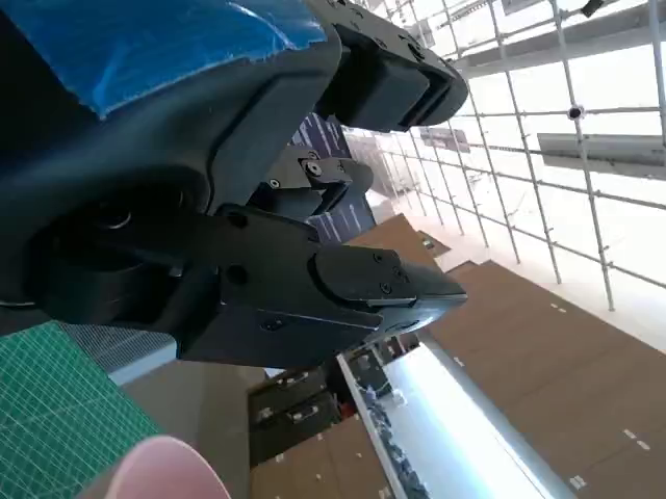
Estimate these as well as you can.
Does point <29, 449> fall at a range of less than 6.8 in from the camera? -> no
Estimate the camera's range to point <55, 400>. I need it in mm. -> 345 mm or so.
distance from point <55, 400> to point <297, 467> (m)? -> Straight line: 2.164 m.
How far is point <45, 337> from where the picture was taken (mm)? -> It's 366 mm away.
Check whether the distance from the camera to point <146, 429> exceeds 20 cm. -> yes
